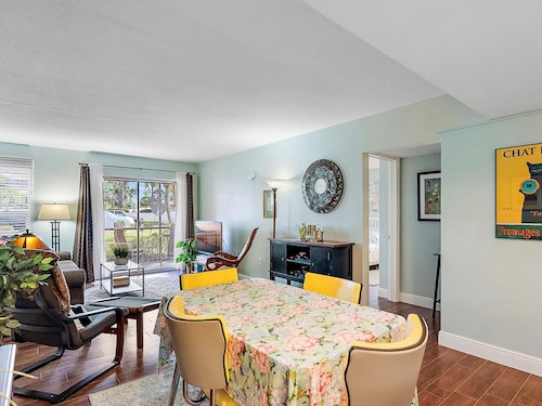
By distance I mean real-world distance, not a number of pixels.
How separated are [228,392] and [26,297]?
1.80 meters

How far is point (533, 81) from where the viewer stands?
6.81 feet

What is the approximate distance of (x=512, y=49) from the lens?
1.70 metres

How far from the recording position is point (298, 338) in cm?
148

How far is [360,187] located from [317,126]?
41.8 inches

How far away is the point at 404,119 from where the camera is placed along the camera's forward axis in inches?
139

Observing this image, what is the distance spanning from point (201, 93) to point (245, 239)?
3.39 meters

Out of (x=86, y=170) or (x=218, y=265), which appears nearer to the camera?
(x=218, y=265)

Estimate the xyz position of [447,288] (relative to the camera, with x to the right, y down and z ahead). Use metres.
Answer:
(1.76, 0.86, 3.14)

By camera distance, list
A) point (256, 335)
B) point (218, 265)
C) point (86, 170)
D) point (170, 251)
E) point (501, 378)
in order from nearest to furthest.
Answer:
1. point (256, 335)
2. point (501, 378)
3. point (218, 265)
4. point (86, 170)
5. point (170, 251)

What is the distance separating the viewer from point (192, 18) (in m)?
1.99

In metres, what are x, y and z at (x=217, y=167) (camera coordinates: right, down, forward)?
(-1.16, -0.77, 7.04)

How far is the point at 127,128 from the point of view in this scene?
4.62 meters

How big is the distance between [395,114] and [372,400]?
3.14m

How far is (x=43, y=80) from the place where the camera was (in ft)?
9.70

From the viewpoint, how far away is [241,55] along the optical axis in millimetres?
2449

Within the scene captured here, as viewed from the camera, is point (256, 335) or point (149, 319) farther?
point (149, 319)

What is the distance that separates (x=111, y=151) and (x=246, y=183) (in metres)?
2.73

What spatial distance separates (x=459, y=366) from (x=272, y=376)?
2.27 metres

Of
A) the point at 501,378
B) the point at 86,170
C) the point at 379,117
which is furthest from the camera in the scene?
the point at 86,170

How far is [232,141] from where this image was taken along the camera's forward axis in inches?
211

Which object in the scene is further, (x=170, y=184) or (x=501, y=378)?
(x=170, y=184)

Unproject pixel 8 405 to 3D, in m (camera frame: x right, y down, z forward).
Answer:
(-0.84, 0.65, 1.03)
